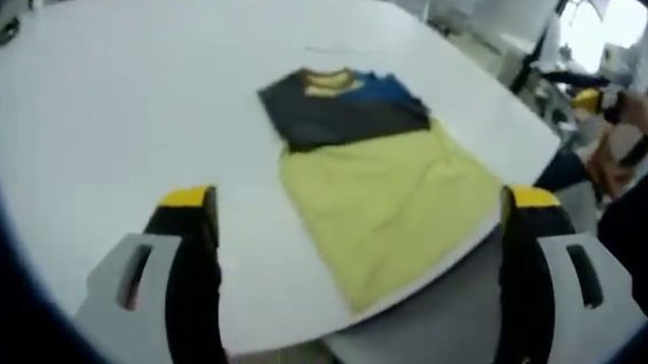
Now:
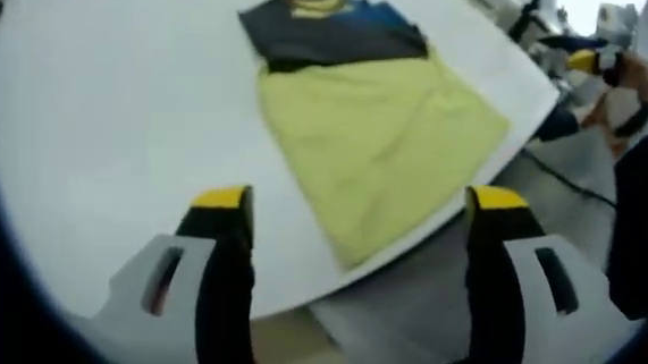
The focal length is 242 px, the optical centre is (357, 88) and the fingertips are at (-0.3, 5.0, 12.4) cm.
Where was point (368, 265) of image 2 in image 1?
[376, 307]
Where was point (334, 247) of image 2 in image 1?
[346, 294]
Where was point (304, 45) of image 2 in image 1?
[319, 126]
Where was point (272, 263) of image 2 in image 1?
[291, 305]
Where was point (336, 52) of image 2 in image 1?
[347, 131]
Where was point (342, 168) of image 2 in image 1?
[353, 234]
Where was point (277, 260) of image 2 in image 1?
[295, 303]
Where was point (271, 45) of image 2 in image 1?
[290, 126]
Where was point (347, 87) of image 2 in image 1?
[357, 164]
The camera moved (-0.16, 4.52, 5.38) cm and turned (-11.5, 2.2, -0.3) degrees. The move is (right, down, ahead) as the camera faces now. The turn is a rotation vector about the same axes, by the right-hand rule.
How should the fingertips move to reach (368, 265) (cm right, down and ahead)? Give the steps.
Match in image 1: (376, 307)
Lens distortion: too large to triangulate
Depth ≈ 17.7 cm
Right of the camera ≈ 1.0 cm
Down from the camera ≈ 16.2 cm
From the fingertips = (right, down, depth) − fingertips = (1.0, 16.2, 17.7) − (-0.3, 5.0, 12.4) = (1.3, 11.2, 5.3) cm
Would the fingertips close on that exact spot? no
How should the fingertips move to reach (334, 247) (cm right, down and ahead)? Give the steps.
Match in image 1: (346, 294)
Lens distortion: too large to triangulate
Depth ≈ 18.2 cm
Right of the camera ≈ -2.0 cm
Down from the camera ≈ 14.3 cm
From the fingertips = (right, down, depth) − fingertips = (-2.0, 14.3, 18.2) − (-0.3, 5.0, 12.4) = (-1.7, 9.3, 5.8) cm
Would the fingertips close on that exact spot? no
